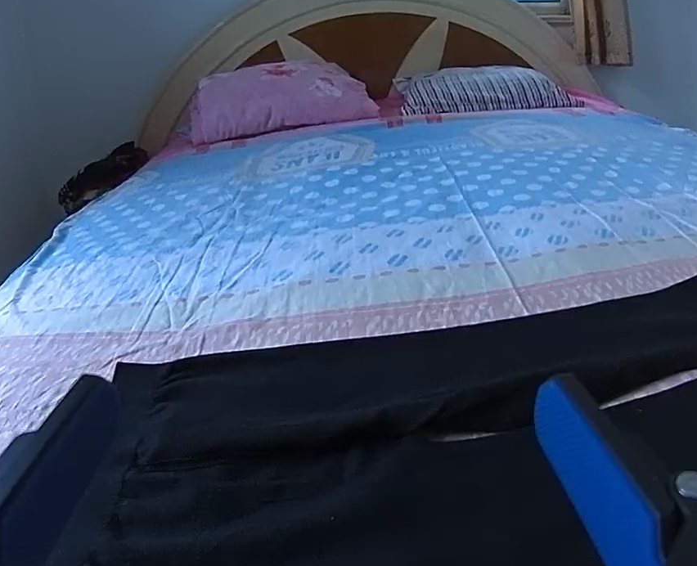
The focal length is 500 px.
### Need the closer of the bed at (x=339, y=235) and the spot at (x=444, y=526) to the camera. Use a full sentence.
Of the bed at (x=339, y=235) and the spot at (x=444, y=526), nearest the camera position is the spot at (x=444, y=526).

### Distance from camera to the spot at (x=165, y=223) minus distance to the spot at (x=125, y=285): what is it? No need to be exact. Use a full sentence.
Measured from the camera, the spot at (x=165, y=223) sits behind the spot at (x=125, y=285) by 23cm.

### Please tell me the depth of the spot at (x=290, y=492) as seen from the camera. No need to be exact. Use a full sentence.
The distance between the lens and the spot at (x=290, y=492) is 33cm.

### From where this photo was taken, how far away is the spot at (x=241, y=181)? No need to be exact. Use a full sentence.
The distance between the camera and the spot at (x=241, y=181) comes out to 108cm.

### How far is the spot at (x=489, y=340) from where the picture was taken? No need to be exact. Use a full sentence.
Measured from the camera, the spot at (x=489, y=340) is 46cm away.

### In this picture, how far from the camera is the spot at (x=364, y=354)? No need to be exact. Use a full sentence.
From where the picture was taken, the spot at (x=364, y=354) is about 47cm away.

